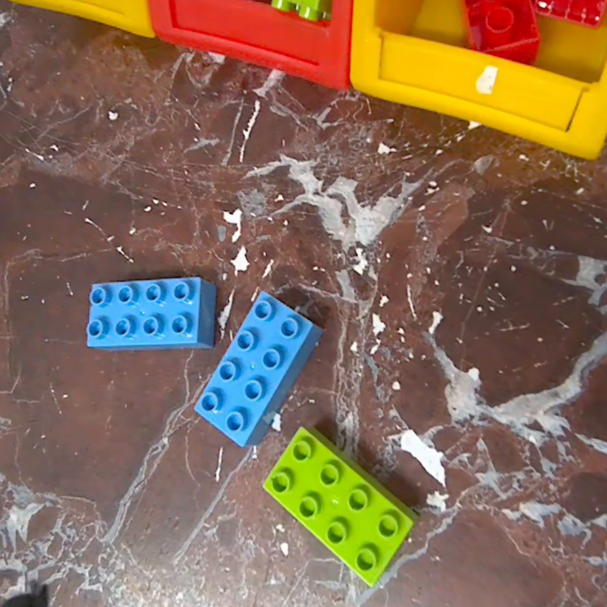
The range from the camera to the yellow bin seen at (550, 102) is 257mm.
The longest visible dimension of the small green brick seen at (337, 501) is 63mm.
To grasp the small green brick seen at (337, 501), the gripper must open about 34mm.
The distance between the camera and the small green brick seen at (337, 501) comes out to 264mm.
